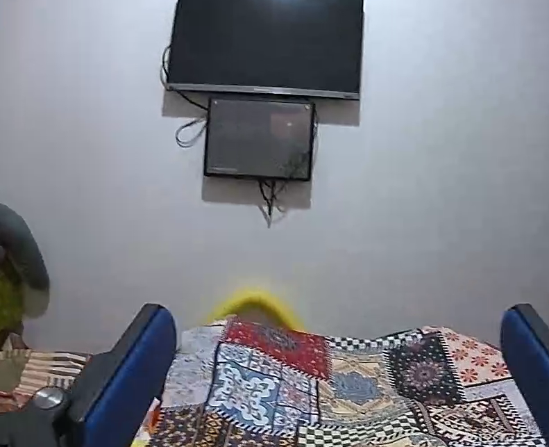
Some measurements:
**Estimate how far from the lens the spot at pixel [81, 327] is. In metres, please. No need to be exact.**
The depth is 1.69 metres.

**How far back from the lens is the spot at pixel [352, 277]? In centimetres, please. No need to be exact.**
That's 167 centimetres.

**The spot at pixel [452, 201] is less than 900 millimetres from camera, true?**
Nope

